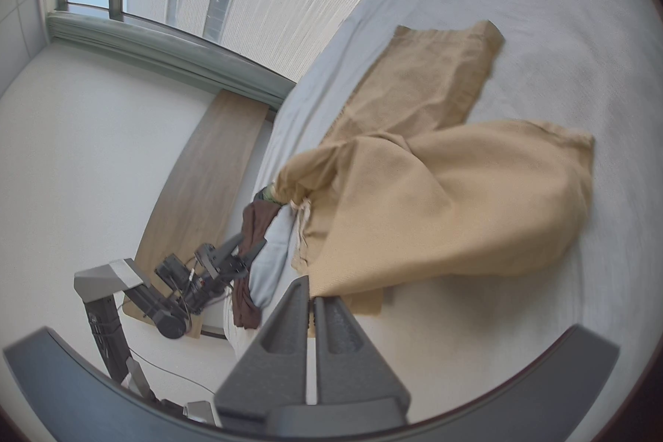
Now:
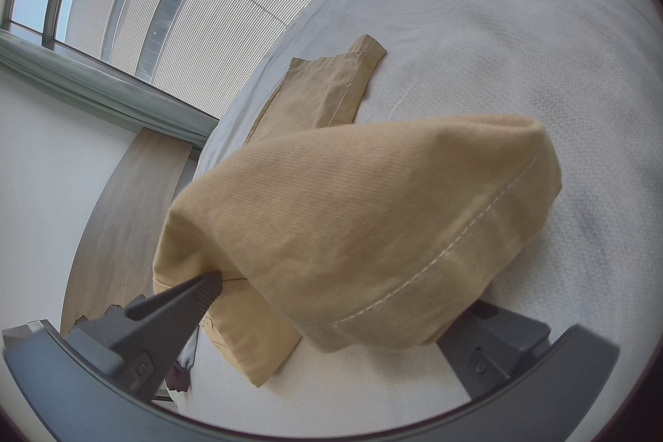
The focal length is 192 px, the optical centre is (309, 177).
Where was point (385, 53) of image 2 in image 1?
[504, 39]
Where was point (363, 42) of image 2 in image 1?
[485, 27]
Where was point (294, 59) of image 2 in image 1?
[399, 27]
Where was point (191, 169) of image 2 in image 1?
[267, 129]
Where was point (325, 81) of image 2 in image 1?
[443, 53]
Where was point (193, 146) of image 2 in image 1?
[269, 107]
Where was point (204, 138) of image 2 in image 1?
[280, 100]
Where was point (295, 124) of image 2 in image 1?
[414, 89]
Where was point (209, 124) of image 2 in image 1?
[284, 86]
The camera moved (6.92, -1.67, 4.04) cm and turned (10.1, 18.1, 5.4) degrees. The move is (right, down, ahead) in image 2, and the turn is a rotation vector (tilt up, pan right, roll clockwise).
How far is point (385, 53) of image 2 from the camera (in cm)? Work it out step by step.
Same point in image 1: (504, 39)
Lens distortion: too large to triangulate
Depth ≈ 15.6 cm
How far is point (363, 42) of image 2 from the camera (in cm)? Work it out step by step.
Same point in image 1: (485, 27)
Lens distortion: too large to triangulate
Depth ≈ 15.4 cm
